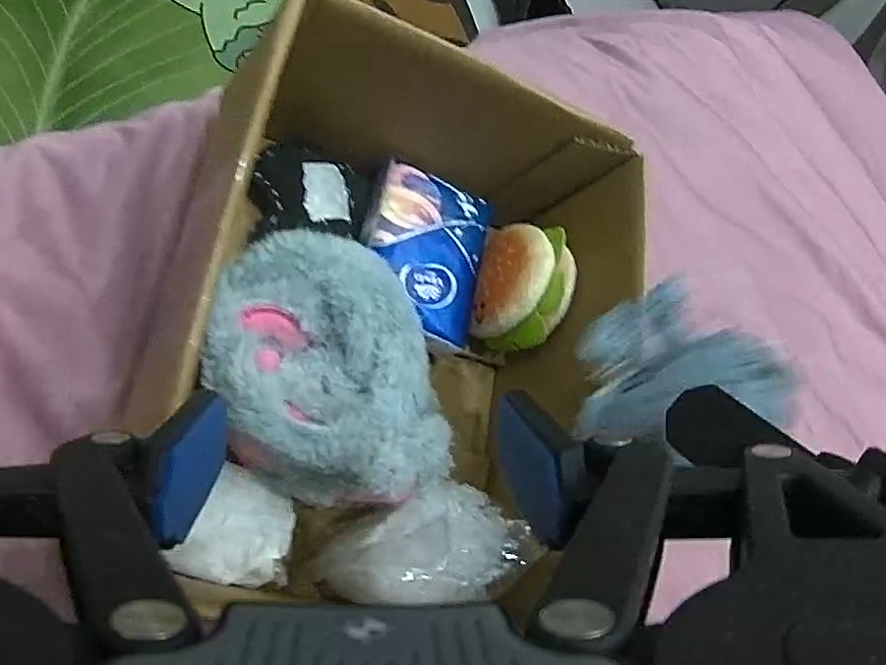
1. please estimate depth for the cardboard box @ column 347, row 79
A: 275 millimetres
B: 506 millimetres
A
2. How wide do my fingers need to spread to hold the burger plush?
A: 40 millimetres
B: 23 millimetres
A
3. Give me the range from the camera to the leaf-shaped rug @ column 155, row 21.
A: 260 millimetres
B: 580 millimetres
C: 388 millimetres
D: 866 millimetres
D
